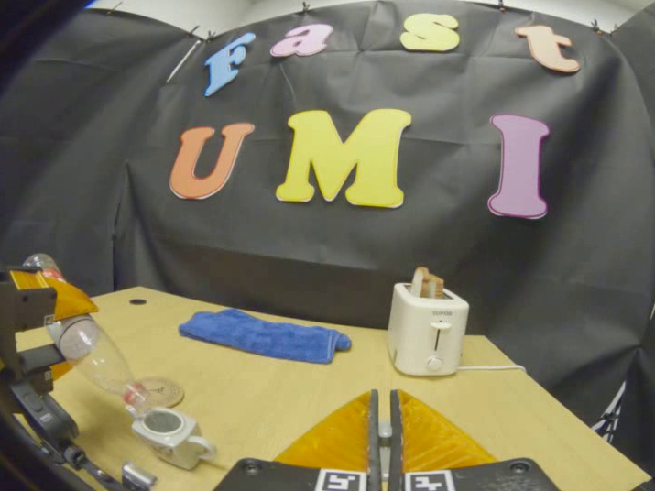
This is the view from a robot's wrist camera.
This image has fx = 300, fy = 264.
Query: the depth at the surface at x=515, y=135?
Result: 55.4 cm
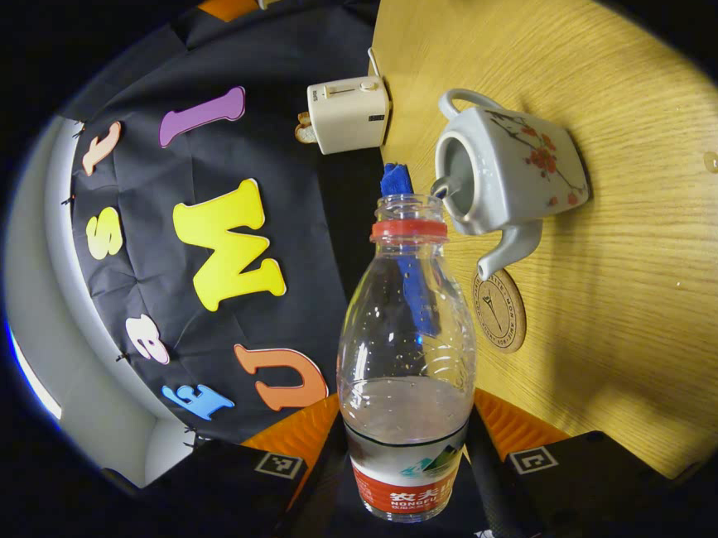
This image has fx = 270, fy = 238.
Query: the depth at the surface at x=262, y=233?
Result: 65.3 cm
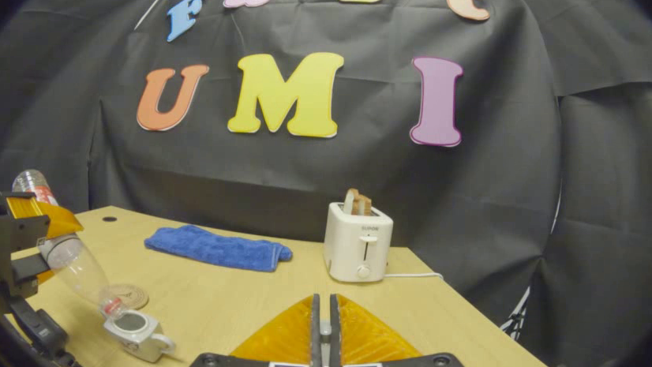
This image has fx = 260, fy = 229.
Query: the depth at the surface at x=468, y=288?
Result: 61.0 cm
